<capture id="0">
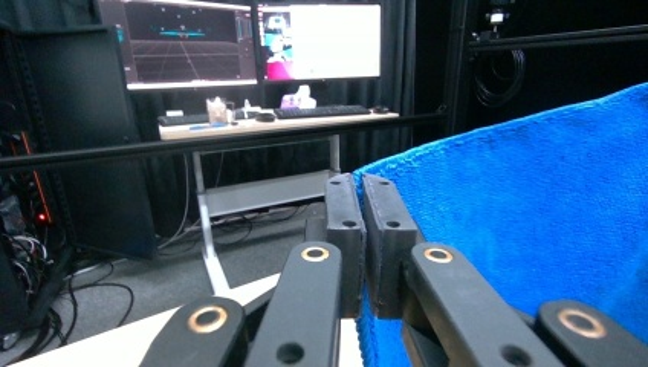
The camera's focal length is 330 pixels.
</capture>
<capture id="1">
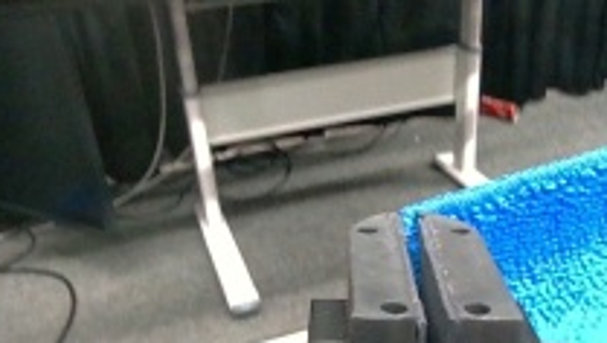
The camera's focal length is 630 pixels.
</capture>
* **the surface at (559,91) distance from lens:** 2.4 meters
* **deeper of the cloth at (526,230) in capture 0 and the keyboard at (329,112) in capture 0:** the keyboard
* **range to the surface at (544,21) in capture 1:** 2.2 meters
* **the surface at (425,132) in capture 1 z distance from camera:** 2.1 meters
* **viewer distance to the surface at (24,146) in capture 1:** 1.5 meters
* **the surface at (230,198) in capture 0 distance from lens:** 1.7 meters
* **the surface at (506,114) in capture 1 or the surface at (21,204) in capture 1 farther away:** the surface at (506,114) in capture 1
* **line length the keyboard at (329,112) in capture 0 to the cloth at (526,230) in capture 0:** 1.3 meters
